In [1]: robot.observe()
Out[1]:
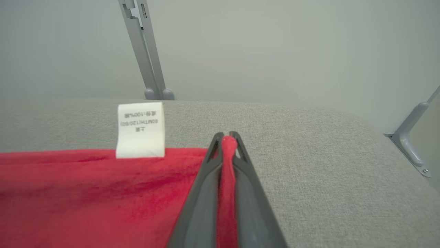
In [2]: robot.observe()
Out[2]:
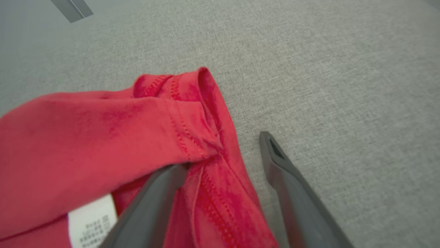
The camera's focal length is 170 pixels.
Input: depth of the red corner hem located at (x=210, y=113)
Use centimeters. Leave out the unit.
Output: 10.2
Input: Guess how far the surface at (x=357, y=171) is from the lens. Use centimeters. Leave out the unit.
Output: 8.3
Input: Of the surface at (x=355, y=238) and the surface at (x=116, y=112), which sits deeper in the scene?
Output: surface at (x=116, y=112)
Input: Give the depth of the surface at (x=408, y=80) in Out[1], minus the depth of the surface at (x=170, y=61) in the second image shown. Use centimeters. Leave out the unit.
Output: 39.6
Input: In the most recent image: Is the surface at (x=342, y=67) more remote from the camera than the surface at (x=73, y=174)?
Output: yep
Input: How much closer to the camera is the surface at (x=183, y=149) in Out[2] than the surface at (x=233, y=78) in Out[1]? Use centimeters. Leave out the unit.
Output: 49.6
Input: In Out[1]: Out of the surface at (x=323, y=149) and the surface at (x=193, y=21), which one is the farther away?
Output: surface at (x=193, y=21)
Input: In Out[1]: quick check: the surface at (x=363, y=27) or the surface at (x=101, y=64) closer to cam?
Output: surface at (x=363, y=27)
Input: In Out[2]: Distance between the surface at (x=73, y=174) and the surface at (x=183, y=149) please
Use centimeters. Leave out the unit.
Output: 5.8
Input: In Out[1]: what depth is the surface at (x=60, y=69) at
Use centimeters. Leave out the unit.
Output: 60.2
